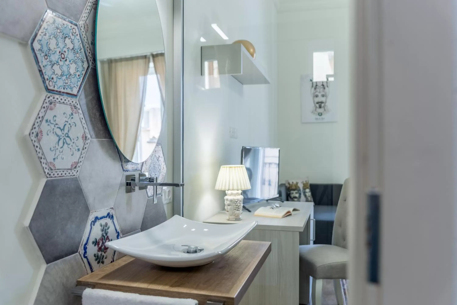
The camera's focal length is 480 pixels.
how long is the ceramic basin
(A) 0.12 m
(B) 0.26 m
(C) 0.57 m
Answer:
C
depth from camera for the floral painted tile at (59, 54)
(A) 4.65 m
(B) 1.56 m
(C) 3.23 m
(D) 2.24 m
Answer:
B
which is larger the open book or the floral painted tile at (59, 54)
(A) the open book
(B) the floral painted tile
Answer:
B
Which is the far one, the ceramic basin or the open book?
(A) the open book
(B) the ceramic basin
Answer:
A
